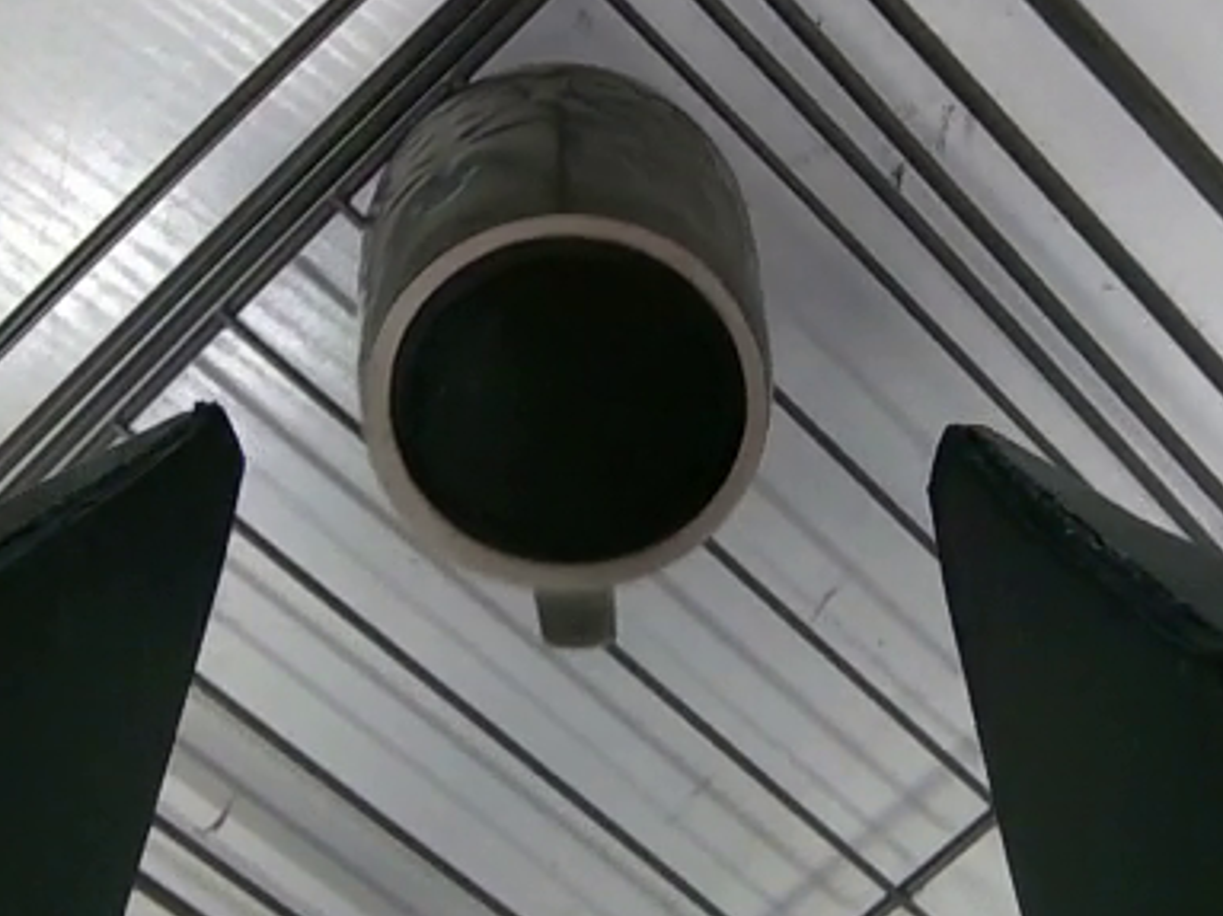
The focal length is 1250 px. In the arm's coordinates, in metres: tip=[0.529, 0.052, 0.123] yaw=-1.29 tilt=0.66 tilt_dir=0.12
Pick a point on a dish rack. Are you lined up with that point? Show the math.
Dish rack: pixel (448, 834)
Where the gripper would land if lowered vertically: (579, 438)
Error right in the image ≈ -0.022 m
Error up in the image ≈ -0.135 m
Image right, in the arm's axes = (cos(yaw), sin(yaw)) = (cos(-1.29), sin(-1.29)) = (0.277, -0.961)
Image up, in the arm's axes = (-sin(yaw), cos(yaw)) = (0.961, 0.277)
Move = error right × image right + error up × image up = -0.022 × (0.277, -0.961) + (-0.135) × (0.961, 0.277) = (-0.136, -0.016) m
Target = tip + move = (0.529, 0.052) + (-0.136, -0.016) = (0.393, 0.036) m
Length of the move = √((-0.136)² + (-0.016)²) = 0.137 m
Lined up (within 0.02 m)? 0.137 ≥ 0.02, so no
